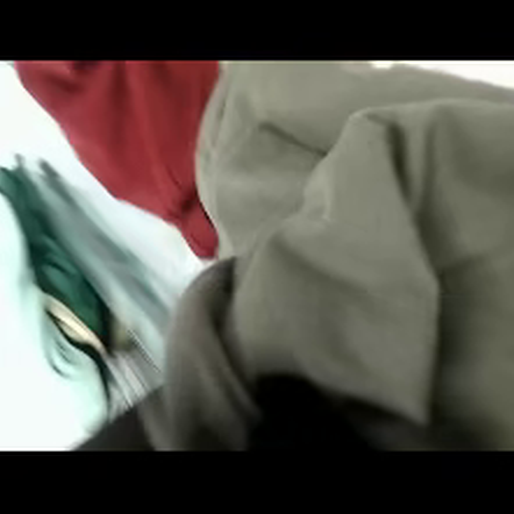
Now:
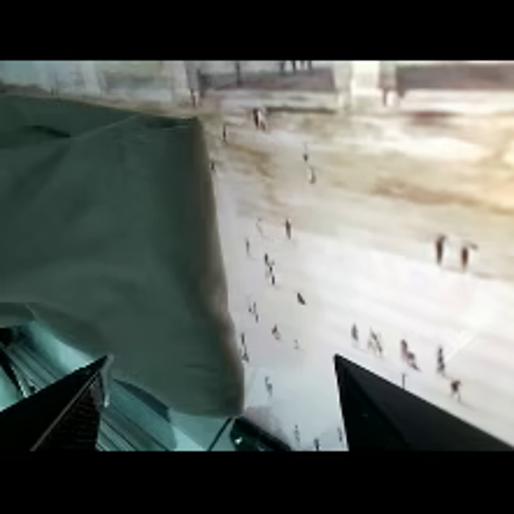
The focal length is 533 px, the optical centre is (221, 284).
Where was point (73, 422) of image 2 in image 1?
on the gripper
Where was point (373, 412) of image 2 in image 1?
on the gripper
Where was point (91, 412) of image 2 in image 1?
on the gripper
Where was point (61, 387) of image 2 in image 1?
on the gripper
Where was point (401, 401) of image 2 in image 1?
on the gripper
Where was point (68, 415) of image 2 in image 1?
on the gripper
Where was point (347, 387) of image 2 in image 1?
on the gripper
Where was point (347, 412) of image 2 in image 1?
on the gripper
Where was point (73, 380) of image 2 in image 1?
on the gripper
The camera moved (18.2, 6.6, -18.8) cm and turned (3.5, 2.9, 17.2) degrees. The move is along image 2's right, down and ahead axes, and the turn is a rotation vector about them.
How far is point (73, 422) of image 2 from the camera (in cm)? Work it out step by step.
Same point in image 1: it moves with the camera, so can't triangulate
Depth: about 16.2 cm
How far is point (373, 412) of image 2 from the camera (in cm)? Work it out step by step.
Same point in image 1: it moves with the camera, so can't triangulate
Depth: about 15.7 cm
